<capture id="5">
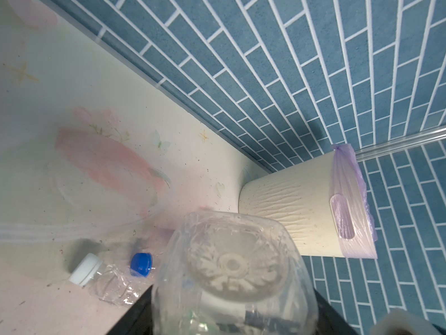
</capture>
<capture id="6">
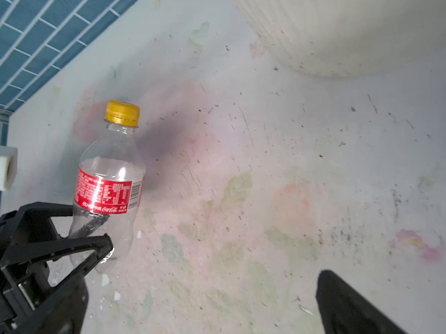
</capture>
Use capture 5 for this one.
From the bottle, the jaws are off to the right as seen in the photo.
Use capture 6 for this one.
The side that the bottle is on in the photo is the left.
